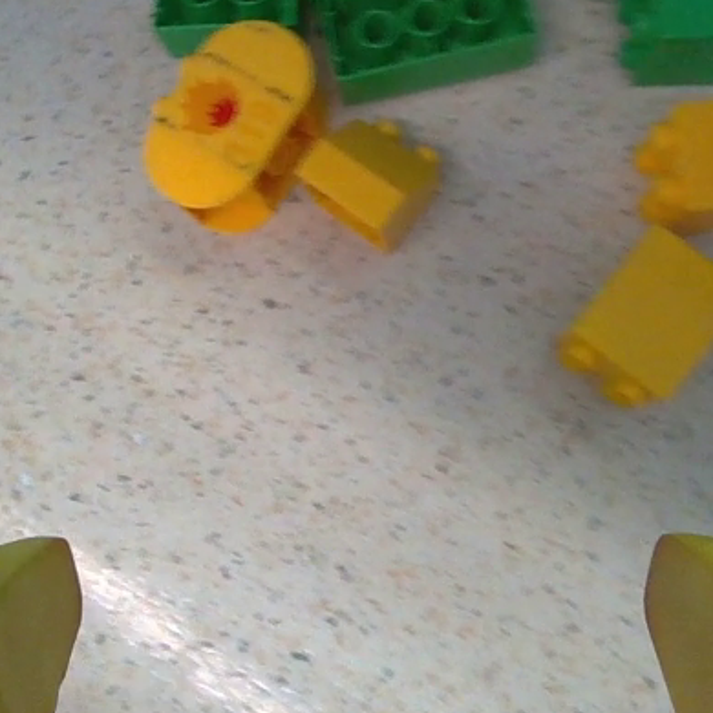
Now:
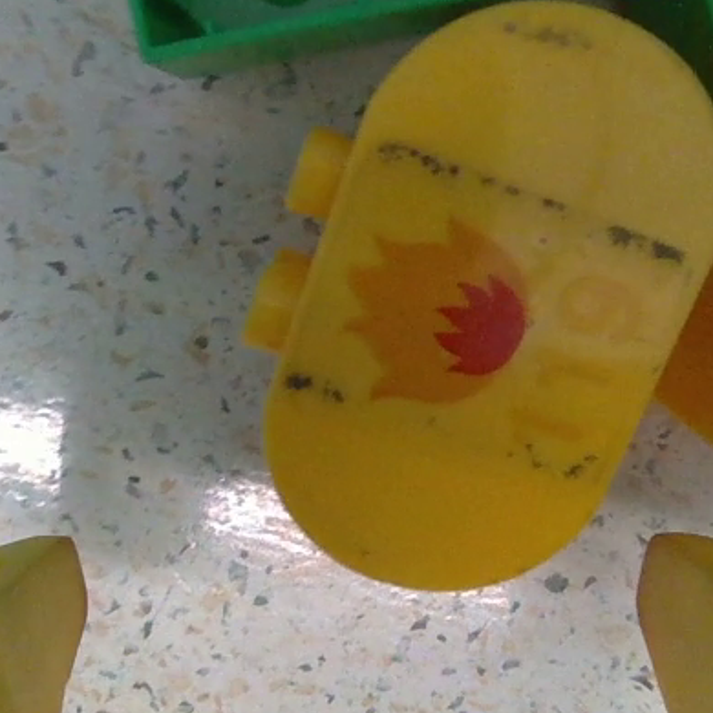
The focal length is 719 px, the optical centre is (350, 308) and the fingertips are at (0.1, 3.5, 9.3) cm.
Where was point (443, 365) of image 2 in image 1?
[207, 122]
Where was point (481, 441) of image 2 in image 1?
[214, 150]
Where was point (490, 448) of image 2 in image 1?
[216, 153]
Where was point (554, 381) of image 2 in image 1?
[244, 134]
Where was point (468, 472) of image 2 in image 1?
[208, 161]
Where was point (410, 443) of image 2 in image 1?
[190, 145]
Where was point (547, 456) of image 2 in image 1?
[236, 159]
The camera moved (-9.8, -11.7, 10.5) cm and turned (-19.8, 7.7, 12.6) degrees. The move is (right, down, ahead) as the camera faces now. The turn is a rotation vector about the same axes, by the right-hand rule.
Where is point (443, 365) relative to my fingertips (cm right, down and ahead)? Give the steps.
In image 1: (207, 122)
Lens distortion: small
Corrected for the turn = (207, 122) rotated by (19.8, -7.7, -12.6) degrees = (-7, -138)
Parallax in y = -138 - 365 = -503 px
Pixels from centre = -138 - 308 = -446 px
Depth = (focal length * move down - pixels from centre * move ahead) / parallax = (719 * (-11.7) - (-446) * 10.5) / (-503) = (-8412.3 - (-4683)) / (-503) = -3729.3 / (-503) = 7.4 cm
Right of the camera = (x - centre x) * depth / focal length = (443 - 350) * 7.4 / 719 = 1.0 cm
Down from the camera = (y - centre y) * depth / focal length = (365 - 308) * 7.4 / 719 = 0.6 cm
Offset = (right, down, depth) - fingertips = (1.0, 0.6, 7.4) - (0.1, 3.5, 9.3) = (0.9, -2.9, -1.9) cm
Is that point where the fingertips would close? no
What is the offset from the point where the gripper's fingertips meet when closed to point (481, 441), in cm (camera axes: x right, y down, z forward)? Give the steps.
In image 1: (214, 150)
Lens distortion: small
Corrected for the turn = (214, 150) rotated by (19.8, -7.7, -12.6) degrees = (13, -102)
Parallax in y = -102 - 441 = -543 px
Pixels from centre = -102 - 308 = -410 px
Depth = (focal length * move down - pixels from centre * move ahead) / parallax = (719 * (-11.7) - (-410) * 10.5) / (-543) = (-8412.3 - (-4305)) / (-543) = -4107.3 / (-543) = 7.6 cm
Right of the camera = (x - centre x) * depth / focal length = (481 - 350) * 7.6 / 719 = 1.4 cm
Down from the camera = (y - centre y) * depth / focal length = (441 - 308) * 7.6 / 719 = 1.4 cm
Offset = (right, down, depth) - fingertips = (1.4, 1.4, 7.6) - (0.1, 3.5, 9.3) = (1.3, -2.1, -1.7) cm
Is that point where the fingertips would close? no
